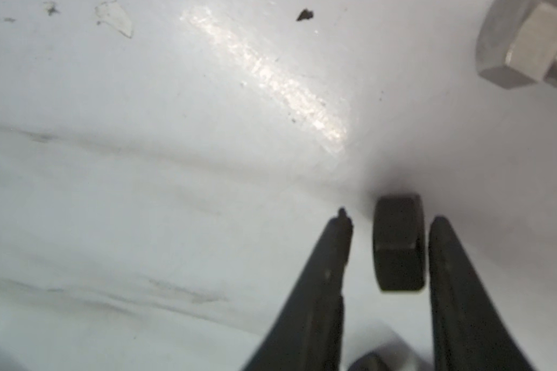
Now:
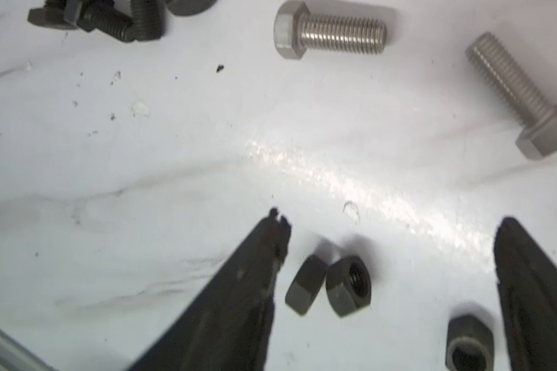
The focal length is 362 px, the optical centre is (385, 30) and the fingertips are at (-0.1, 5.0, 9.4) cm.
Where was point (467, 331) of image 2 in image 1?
out of view
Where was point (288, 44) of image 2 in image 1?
[539, 75]
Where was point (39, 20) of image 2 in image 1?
out of view
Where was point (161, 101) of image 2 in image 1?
[162, 23]
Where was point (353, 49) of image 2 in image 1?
out of view
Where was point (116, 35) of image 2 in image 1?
out of view
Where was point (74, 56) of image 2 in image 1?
out of view
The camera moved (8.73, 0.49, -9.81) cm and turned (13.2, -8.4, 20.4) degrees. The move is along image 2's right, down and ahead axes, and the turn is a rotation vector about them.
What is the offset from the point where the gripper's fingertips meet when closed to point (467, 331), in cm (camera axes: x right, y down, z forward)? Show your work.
Match in image 1: out of view, so can't triangulate
Estimated depth ≈ 16.0 cm
Right of the camera ≈ 3.6 cm
Down from the camera ≈ 12.5 cm
Offset = (right, down, depth) − fingertips = (3.6, 12.5, 16.0) − (-0.1, 5.0, 9.4) = (3.7, 7.5, 6.6) cm
Between the fingers? no
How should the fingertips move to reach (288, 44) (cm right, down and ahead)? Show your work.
Match in image 1: (539, 75)
Lens distortion: small
Corrected for the turn = (539, 75) rotated by (-13.2, 8.4, -20.4) degrees = (636, 94)
Shift in x = 636 − 288 = 348 px
Pixels from centre = 636 − 385 = 251 px
Depth = (focal length × move right − pixels from centre × move ahead) ÷ shift = (362 × 8.73 − 251 × (-9.81)) ÷ 348 = (3160.26 − (-2462.31)) ÷ 348 = 5622.57 ÷ 348 = 16.2 cm
Right of the camera = (x − centre x) × depth ÷ focal length = (288 − 385) × 16.2 ÷ 362 = -4.3 cm
Down from the camera = (y − centre y) × depth ÷ focal length = (44 − 30) × 16.2 ÷ 362 = 0.6 cm
Offset = (right, down, depth) − fingertips = (-4.3, 0.6, 16.2) − (-0.1, 5.0, 9.4) = (-4.2, -4.4, 6.8) cm
Between the fingers? no
